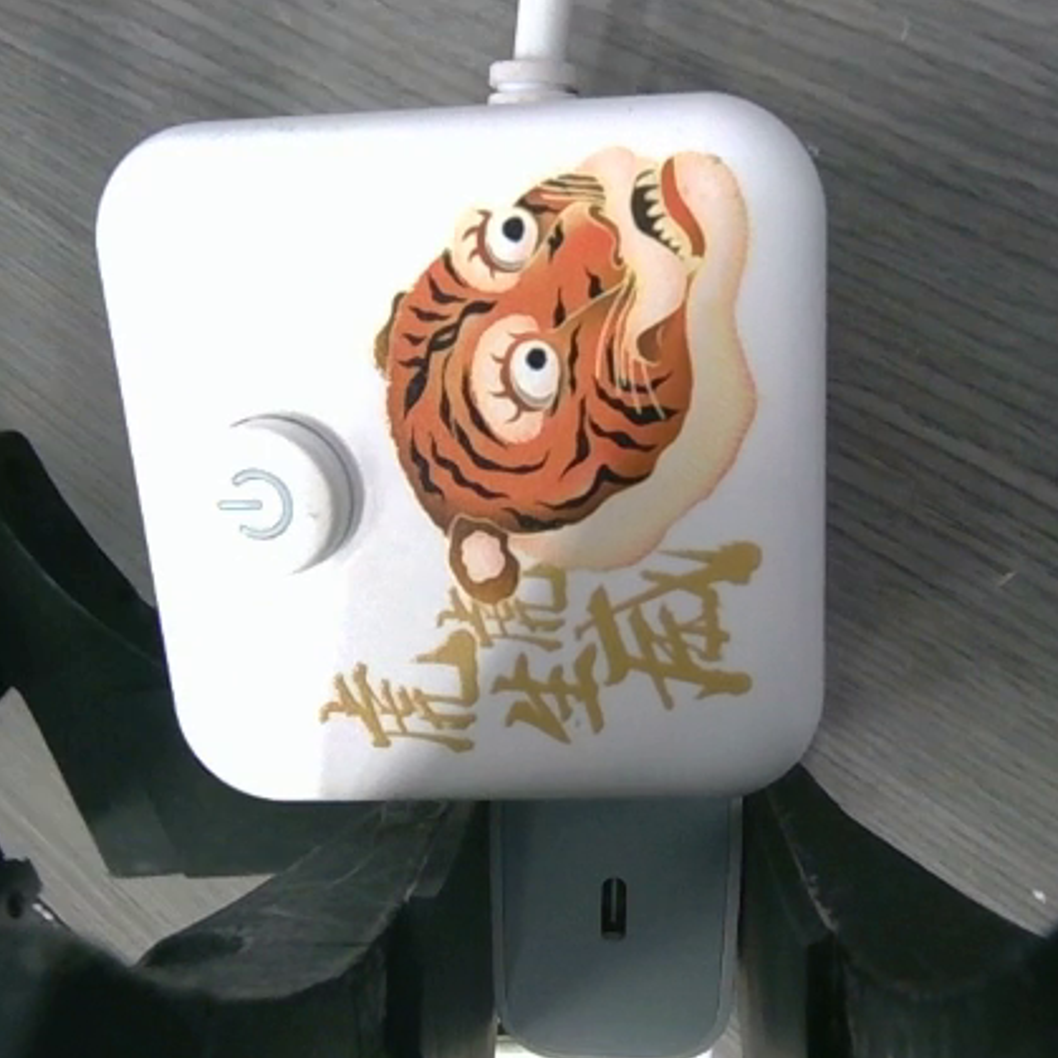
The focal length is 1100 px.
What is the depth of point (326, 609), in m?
0.091
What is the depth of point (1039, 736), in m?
0.163
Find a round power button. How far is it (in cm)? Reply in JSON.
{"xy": [281, 506], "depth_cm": 8.6}
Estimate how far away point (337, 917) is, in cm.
8.2
